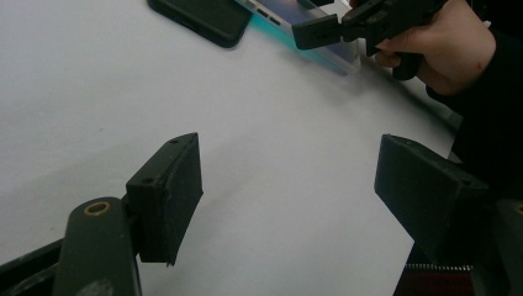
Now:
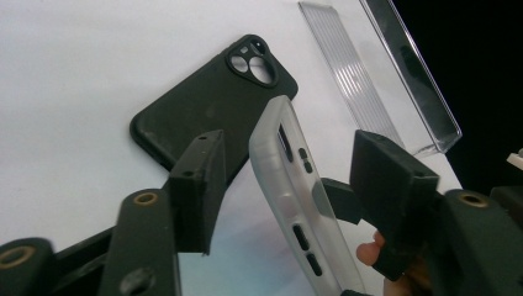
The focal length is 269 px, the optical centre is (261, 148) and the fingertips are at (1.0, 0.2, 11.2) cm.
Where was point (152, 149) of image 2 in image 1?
[169, 10]
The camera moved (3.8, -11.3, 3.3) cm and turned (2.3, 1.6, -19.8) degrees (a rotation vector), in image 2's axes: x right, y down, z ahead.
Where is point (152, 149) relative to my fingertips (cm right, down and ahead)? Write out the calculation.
Match in image 1: (169, 10)
Lens distortion: small
With the camera's turn undone = (169, 10) rotated by (-2.3, -1.6, 19.8) degrees = (213, -1)
Shift in y = -1 - 149 = -150 px
Pixels from centre = -1 - 148 = -149 px
Depth = (focal length · move down - pixels from centre · move ahead) / shift = (269 · (-11.3) - (-149) · 3.3) / (-150) = (-3039.7 - (-491.7)) / (-150) = -2548 / (-150) = 17.0 cm
Right of the camera = (x - centre x) · depth / focal length = (152 - 261) · 17.0 / 269 = -6.9 cm
Down from the camera = (y - centre y) · depth / focal length = (149 - 148) · 17.0 / 269 = 0.1 cm
Offset = (right, down, depth) - fingertips = (-6.9, 0.1, 17.0) - (1.0, 0.2, 11.2) = (-7.9, -0.1, 5.8) cm
Would the fingertips close on that exact spot? no
